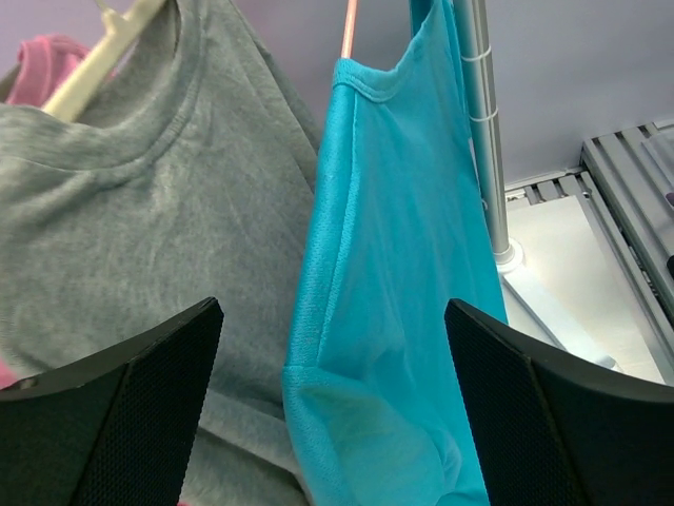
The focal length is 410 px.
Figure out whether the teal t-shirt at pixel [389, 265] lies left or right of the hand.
Right, no doubt.
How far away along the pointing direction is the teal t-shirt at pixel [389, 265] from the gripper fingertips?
I'd say 0.047 metres.
